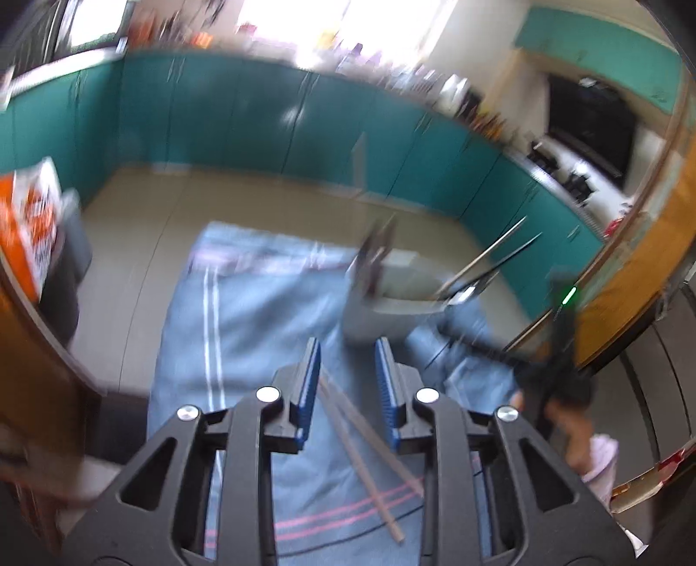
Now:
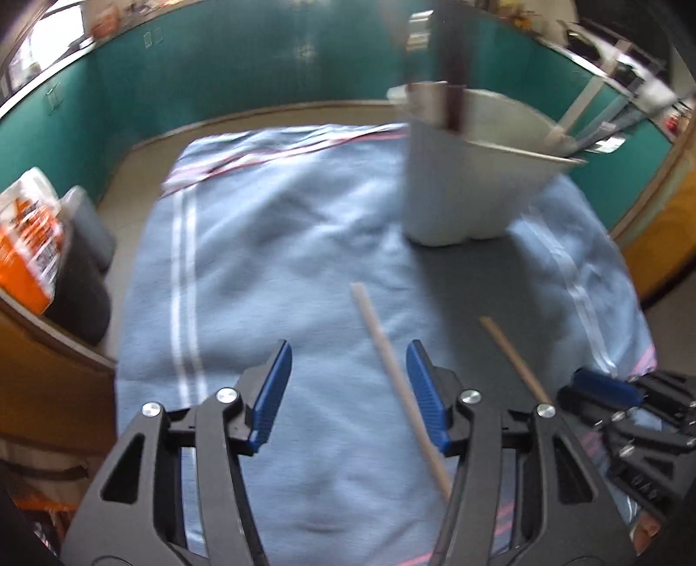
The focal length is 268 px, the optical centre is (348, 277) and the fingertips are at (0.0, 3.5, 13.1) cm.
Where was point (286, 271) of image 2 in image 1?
[276, 343]
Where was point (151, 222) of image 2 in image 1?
[182, 287]
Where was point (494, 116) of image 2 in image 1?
[404, 276]
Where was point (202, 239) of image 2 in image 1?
[223, 312]
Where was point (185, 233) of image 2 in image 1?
[211, 305]
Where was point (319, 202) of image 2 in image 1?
[299, 305]
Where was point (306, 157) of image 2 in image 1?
[293, 275]
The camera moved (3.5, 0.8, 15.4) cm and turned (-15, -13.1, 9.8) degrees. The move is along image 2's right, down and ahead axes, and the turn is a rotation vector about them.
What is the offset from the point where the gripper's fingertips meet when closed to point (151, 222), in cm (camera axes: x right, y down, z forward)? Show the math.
Match in image 1: (182, 287)
Lens distortion: too large to triangulate
Depth: about 19.0 cm
Right of the camera: about -17.8 cm
Down from the camera: about -4.9 cm
Offset = (right, down, depth) - fingertips = (-17.8, -4.9, 19.0) - (0.0, 3.5, 13.1) = (-17.8, -8.4, 5.9) cm
Between the fingers? no
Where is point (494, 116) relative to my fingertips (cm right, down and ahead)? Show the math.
Match in image 1: (404, 276)
Lens distortion: too large to triangulate
Depth: about 15.3 cm
Right of the camera: about 11.1 cm
Down from the camera: about -12.1 cm
Offset = (right, down, depth) - fingertips = (11.1, -12.1, 15.3) - (0.0, 3.5, 13.1) = (11.1, -15.6, 2.2) cm
Between the fingers? no
